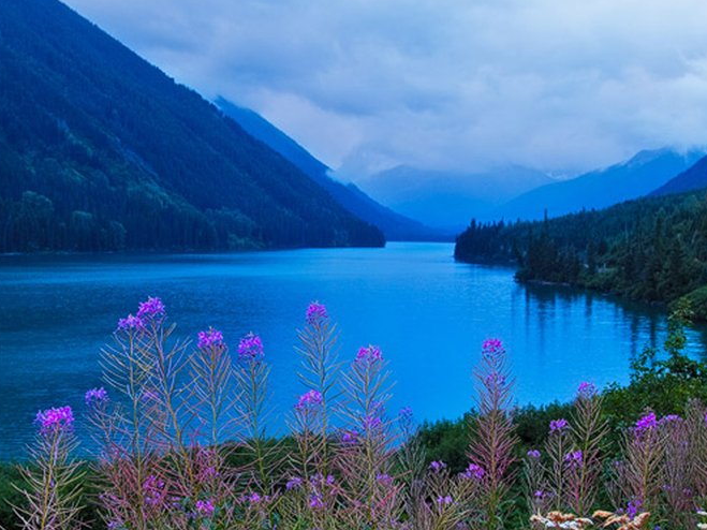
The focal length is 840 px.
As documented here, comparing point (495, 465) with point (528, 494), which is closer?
point (495, 465)

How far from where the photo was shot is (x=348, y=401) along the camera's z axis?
13.2 ft

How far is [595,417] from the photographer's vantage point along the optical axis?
584cm

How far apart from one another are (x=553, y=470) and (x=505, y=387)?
126cm

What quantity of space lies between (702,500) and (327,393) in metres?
2.49

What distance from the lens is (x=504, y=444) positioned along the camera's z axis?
475 cm

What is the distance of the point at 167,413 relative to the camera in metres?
3.39

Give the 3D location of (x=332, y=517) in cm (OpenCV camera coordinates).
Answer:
(-10, 104, 347)

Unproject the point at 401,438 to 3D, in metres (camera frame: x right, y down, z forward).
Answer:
(0.27, 1.02, 5.01)

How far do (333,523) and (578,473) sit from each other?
237 cm

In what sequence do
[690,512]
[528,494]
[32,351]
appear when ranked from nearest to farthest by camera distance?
1. [690,512]
2. [528,494]
3. [32,351]

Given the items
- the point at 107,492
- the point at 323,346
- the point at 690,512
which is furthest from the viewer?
the point at 690,512

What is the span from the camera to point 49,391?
103ft

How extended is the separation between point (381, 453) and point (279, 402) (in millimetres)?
26719

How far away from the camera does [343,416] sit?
404 centimetres

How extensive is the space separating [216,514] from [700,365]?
1143 cm

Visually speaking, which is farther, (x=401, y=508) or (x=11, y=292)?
(x=11, y=292)

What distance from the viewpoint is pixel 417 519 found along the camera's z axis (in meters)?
4.43

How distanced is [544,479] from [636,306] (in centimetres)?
7465

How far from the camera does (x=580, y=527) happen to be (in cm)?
349

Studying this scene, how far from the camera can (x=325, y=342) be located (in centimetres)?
398

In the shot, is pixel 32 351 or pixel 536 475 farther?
pixel 32 351

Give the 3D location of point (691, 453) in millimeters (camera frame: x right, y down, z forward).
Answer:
(2322, 1313, 6116)
